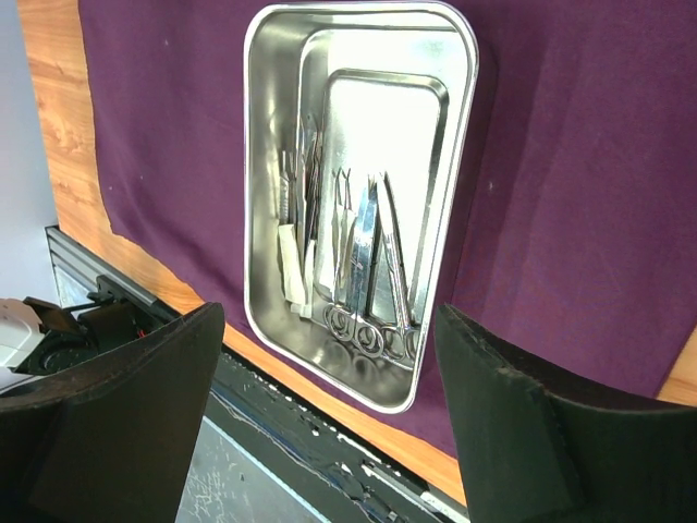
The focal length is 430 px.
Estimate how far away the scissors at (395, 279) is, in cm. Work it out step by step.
Actual span ~ 13.3 cm
Edges: (386, 173), (403, 358)
Span in the image = sqrt((403 - 386)**2 + (358 - 173)**2) = 186 px
Distance = focal length * actual span / span in the image = 430 * 13.3 / 186 = 30.7 cm
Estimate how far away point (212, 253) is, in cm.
43.1
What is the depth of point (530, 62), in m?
0.210
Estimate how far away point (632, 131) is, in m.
0.192
